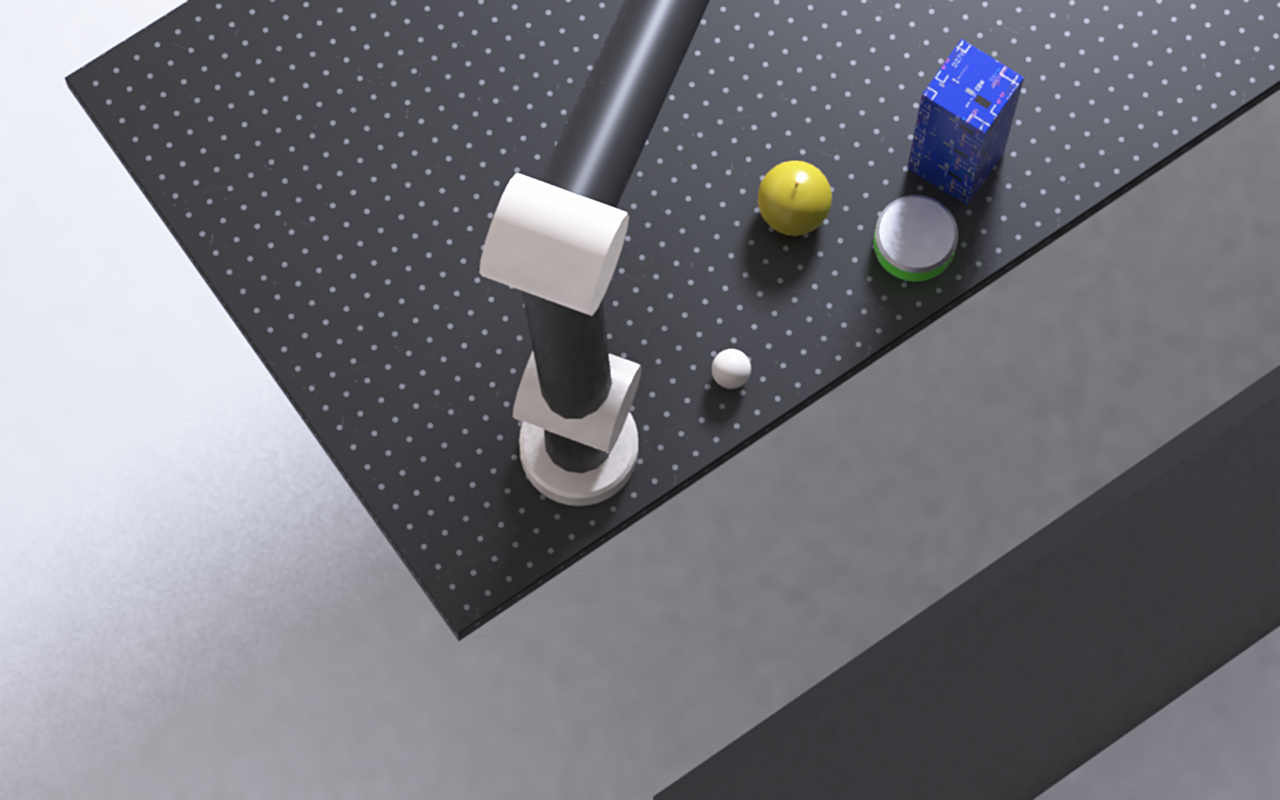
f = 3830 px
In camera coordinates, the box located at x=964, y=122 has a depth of 3.79 meters.
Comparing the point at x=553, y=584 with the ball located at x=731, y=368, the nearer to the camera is the ball located at x=731, y=368.
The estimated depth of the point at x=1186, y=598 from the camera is 4.05 meters.
